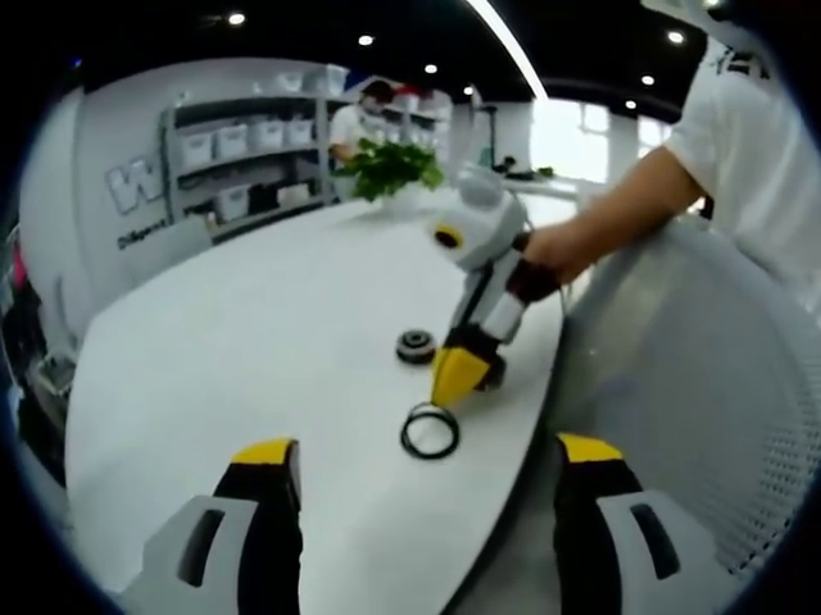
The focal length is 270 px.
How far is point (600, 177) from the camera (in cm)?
350.8
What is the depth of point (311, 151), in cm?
238.4
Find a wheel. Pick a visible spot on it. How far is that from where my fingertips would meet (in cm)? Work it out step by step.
Where the fingertips would meet: at (428, 444), depth: about 11.6 cm
Wheel: at (416, 346), depth: about 27.5 cm
Ahead = object depth - fingertip depth = 27.5 - 11.6 = 15.9 cm
Right of the fingertips: about -0.8 cm
Down from the fingertips: about -2.8 cm
Distance = sqrt(ahead^2 + right^2 + down^2) = sqrt(15.9^2 + (-0.8)^2 + (-2.8)^2) = 16.2 cm
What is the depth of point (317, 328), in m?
0.339
